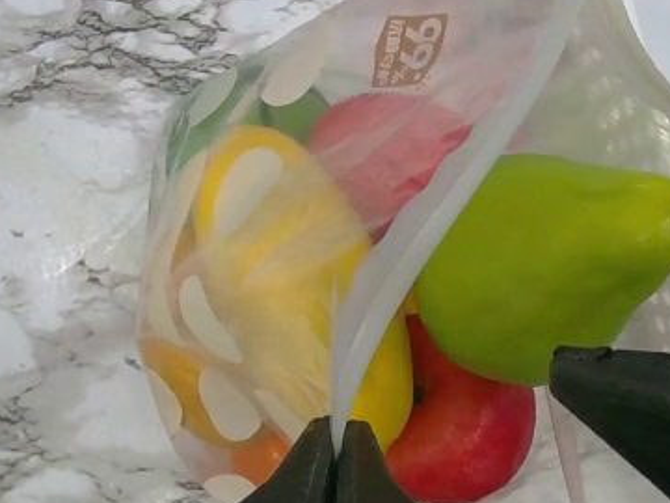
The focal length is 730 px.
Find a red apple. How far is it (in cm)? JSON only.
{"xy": [466, 440], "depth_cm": 25.1}
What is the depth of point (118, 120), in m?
0.35
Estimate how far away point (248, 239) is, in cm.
22.4
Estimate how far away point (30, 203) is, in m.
0.35
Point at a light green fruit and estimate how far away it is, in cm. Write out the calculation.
Pixel: (561, 244)
Edges: (436, 338), (658, 175)
Size in the image = sqrt((658 - 436)^2 + (338 - 175)^2) = 275 px
Physical size ≈ 7.7 cm
Depth = focal length * physical size / size in the image = 730 * 7.7 / 275 = 20.4 cm
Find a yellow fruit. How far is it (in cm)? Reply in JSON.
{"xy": [283, 241], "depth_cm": 22.4}
